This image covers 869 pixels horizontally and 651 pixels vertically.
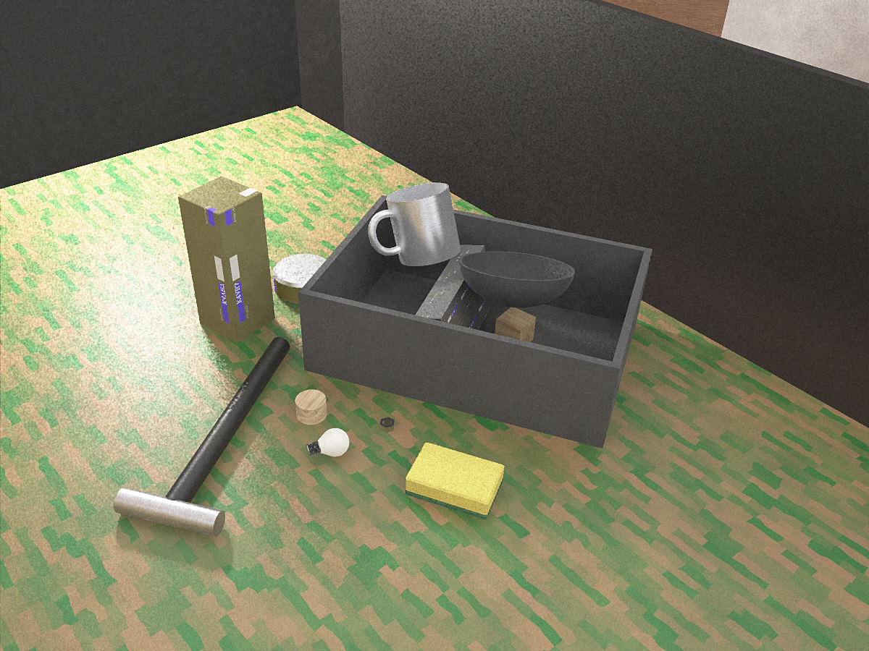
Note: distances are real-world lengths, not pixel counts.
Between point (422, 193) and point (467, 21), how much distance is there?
1.552ft

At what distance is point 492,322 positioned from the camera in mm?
1140

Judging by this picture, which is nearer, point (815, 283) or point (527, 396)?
point (527, 396)

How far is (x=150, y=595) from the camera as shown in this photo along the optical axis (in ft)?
2.577

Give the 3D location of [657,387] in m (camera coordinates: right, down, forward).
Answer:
(0.281, 0.078, 1.047)

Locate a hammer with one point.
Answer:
(204, 459)

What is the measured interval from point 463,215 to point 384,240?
0.132 meters

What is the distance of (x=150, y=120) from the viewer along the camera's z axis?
1524mm

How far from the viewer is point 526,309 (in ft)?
3.831

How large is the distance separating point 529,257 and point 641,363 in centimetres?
20.2

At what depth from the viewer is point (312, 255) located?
1.202 metres

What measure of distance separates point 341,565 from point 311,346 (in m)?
0.299

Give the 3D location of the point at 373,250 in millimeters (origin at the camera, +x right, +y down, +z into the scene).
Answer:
(-86, -105, 1167)

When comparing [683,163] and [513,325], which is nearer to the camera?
[513,325]

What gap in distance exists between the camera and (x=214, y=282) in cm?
105.0

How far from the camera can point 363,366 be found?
1.013 m

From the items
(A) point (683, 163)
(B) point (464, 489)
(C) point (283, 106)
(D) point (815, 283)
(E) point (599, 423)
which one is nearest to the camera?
(B) point (464, 489)

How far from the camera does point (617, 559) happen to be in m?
0.835

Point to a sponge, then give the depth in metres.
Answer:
[455, 480], 0.877 metres
